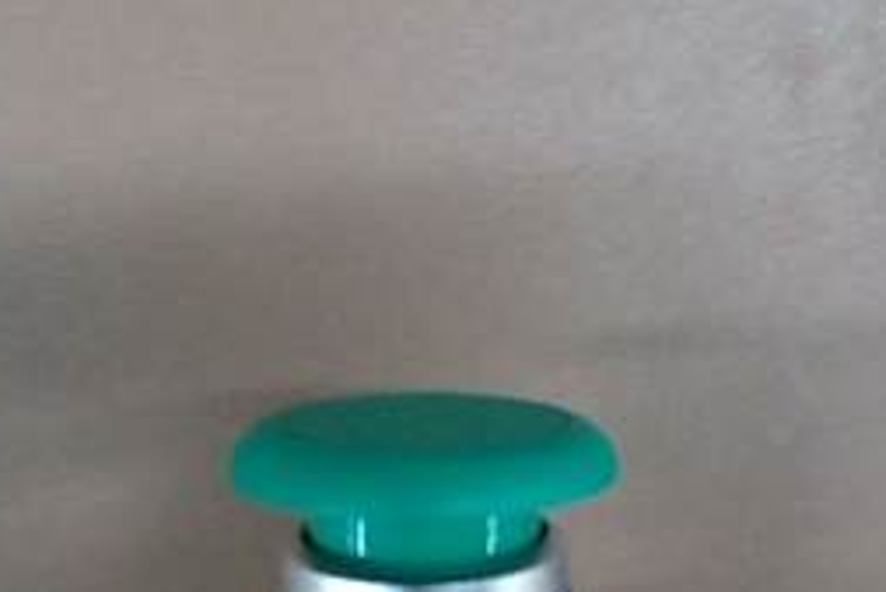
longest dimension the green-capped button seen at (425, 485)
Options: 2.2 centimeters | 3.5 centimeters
3.5 centimeters
